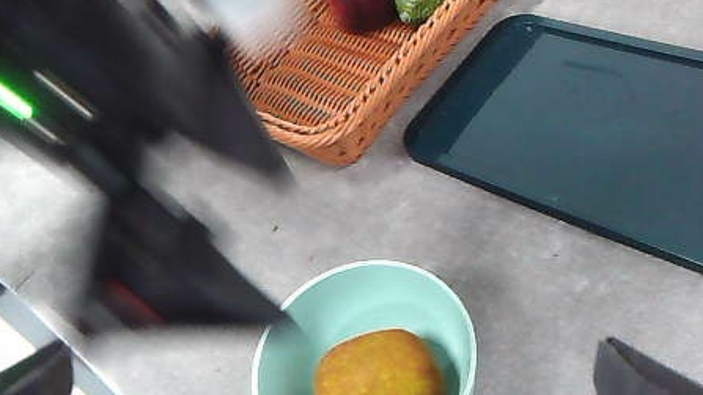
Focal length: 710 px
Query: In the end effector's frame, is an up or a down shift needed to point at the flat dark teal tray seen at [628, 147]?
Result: Down
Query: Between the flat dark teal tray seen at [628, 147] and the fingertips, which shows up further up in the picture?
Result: The flat dark teal tray seen at [628, 147]
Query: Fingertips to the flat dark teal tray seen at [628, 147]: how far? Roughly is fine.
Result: Approximately 0.39 m
